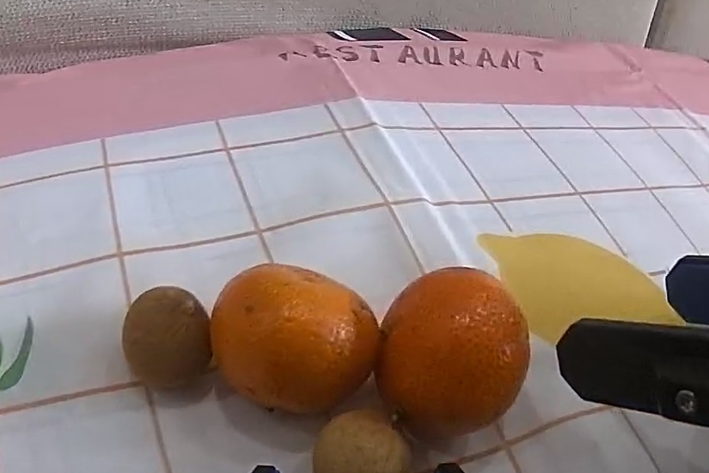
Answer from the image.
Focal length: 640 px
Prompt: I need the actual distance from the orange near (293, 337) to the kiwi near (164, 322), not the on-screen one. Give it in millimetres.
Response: approx. 40mm

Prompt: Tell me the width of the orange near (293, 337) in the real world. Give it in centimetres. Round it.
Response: approx. 5cm

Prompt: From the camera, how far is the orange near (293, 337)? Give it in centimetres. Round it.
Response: approx. 16cm

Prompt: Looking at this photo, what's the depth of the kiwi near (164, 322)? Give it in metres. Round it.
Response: approx. 0.17m

